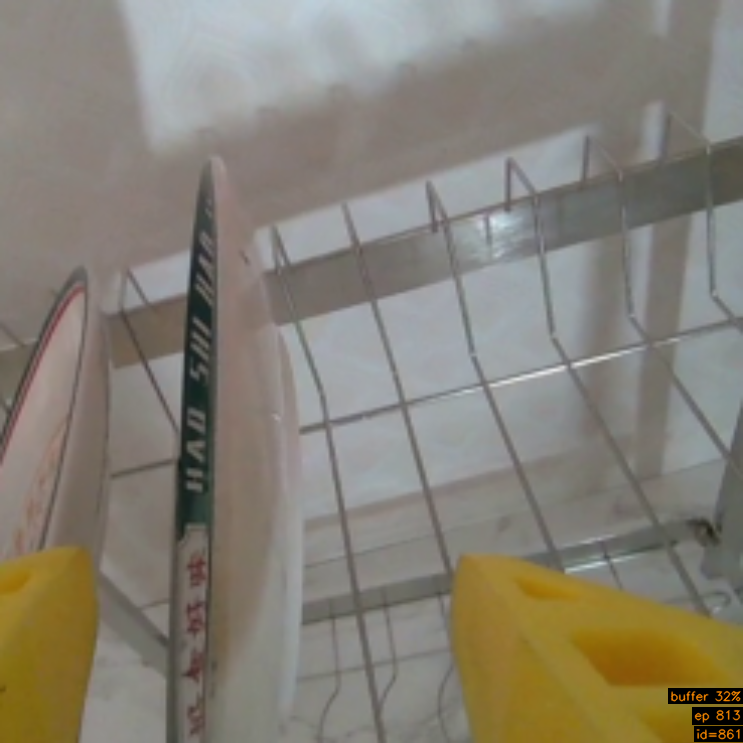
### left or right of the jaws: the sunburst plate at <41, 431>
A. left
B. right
A.

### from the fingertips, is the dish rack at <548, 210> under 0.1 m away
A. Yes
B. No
B.

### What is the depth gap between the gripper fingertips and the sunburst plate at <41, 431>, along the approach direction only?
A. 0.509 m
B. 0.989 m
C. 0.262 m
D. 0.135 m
D.

